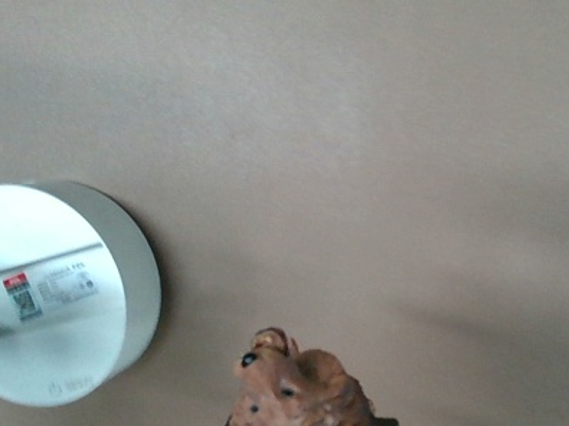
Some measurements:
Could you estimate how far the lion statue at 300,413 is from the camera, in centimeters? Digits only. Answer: 11.4
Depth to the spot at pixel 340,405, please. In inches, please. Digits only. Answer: 4.7
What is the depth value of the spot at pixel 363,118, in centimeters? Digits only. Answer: 27.5
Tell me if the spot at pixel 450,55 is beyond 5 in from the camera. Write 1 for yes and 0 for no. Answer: 1
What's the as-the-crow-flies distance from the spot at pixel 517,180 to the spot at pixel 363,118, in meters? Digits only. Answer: 0.080
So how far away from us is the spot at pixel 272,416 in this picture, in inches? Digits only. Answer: 4.5
